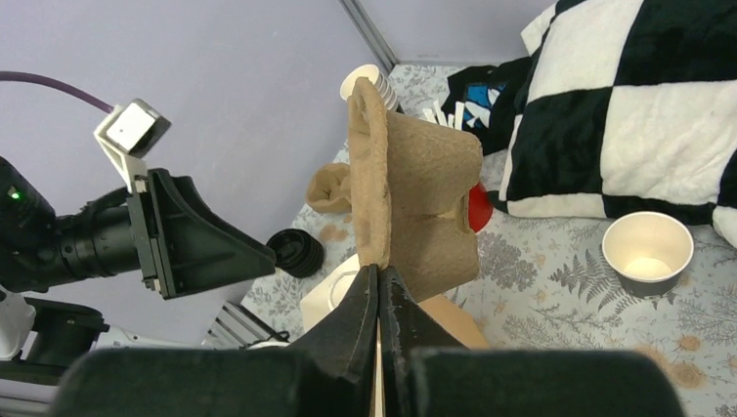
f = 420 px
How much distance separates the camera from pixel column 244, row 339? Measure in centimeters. 88
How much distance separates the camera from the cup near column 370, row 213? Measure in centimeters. 14
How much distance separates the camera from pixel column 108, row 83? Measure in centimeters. 70
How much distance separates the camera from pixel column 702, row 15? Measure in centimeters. 48
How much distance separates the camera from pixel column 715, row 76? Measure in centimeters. 45
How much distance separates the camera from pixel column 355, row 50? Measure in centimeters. 107
